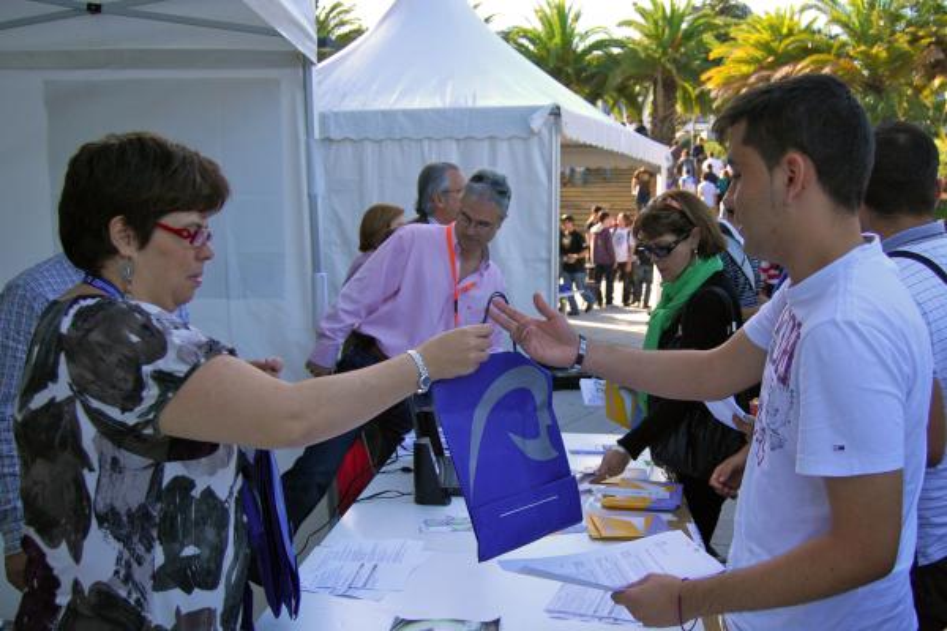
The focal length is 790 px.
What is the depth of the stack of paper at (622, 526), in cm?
226.0
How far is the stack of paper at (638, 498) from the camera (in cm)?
249.2
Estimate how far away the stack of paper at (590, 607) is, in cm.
184.3
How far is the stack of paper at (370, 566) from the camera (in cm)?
206.1
